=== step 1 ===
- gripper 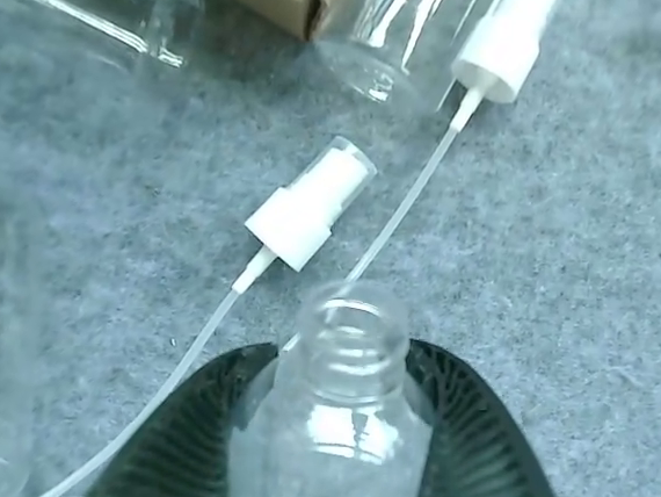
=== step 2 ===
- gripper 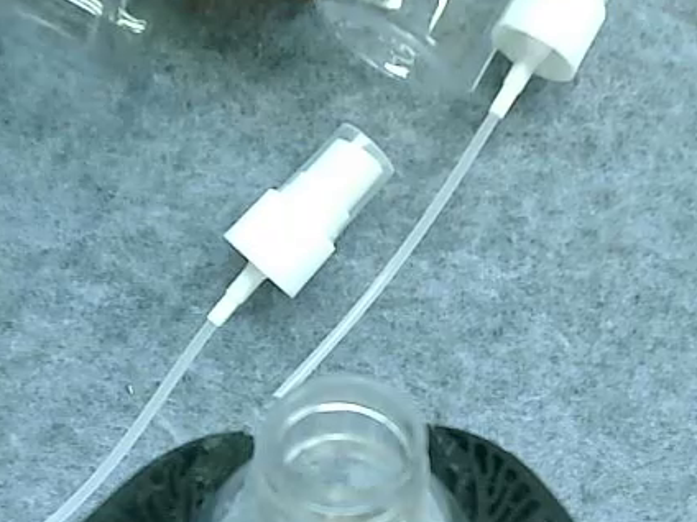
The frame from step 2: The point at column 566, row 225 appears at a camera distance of 0.198 m.
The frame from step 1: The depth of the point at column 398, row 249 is 0.179 m.
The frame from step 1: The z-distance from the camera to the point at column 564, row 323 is 0.186 m.
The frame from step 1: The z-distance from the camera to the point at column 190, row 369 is 0.181 m.
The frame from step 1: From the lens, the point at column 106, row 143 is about 0.171 m away.
